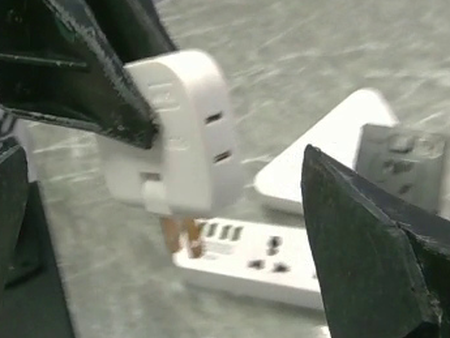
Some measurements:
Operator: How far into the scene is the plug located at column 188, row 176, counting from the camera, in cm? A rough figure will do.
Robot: 17 centimetres
